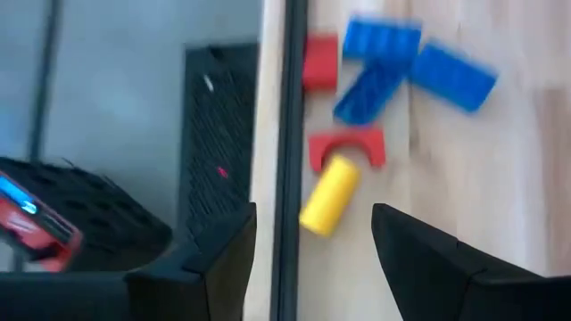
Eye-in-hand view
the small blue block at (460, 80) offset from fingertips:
Right by 5.2 inches, then up by 1.5 inches, then forward by 5.9 inches.
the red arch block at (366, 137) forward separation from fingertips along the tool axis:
5.1 inches.
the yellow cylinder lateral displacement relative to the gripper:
Right by 1.0 inches.
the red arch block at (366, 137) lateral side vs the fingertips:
Right.
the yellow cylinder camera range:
9.1 inches.
